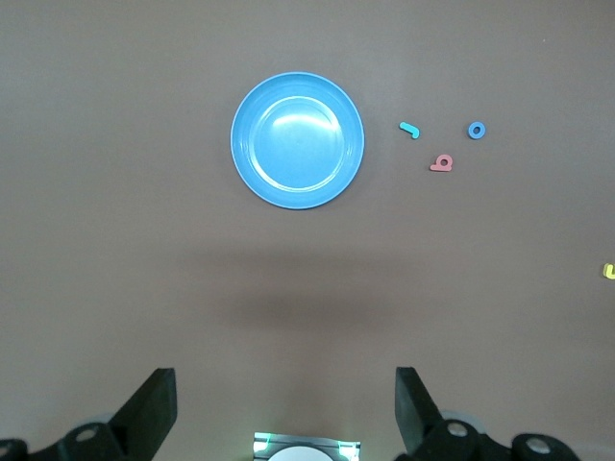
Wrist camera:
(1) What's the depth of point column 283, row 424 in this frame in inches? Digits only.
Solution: 26.2
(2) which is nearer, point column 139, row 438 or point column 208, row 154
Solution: point column 139, row 438
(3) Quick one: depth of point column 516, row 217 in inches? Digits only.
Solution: 23.2
